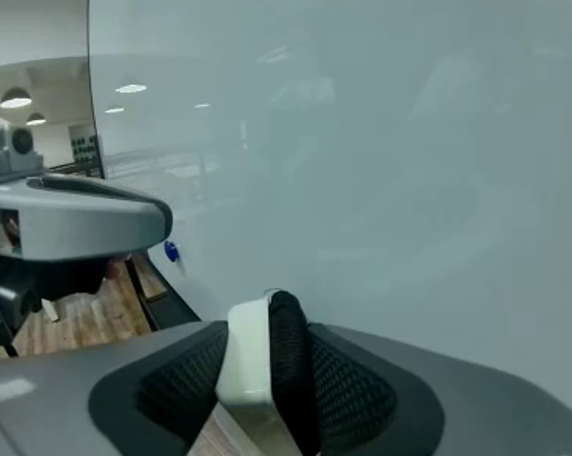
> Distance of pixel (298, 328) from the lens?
10.1 centimetres
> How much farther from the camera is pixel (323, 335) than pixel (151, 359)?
2.8 centimetres
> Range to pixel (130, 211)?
10.0 centimetres
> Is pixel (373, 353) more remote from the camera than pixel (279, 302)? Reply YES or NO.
NO
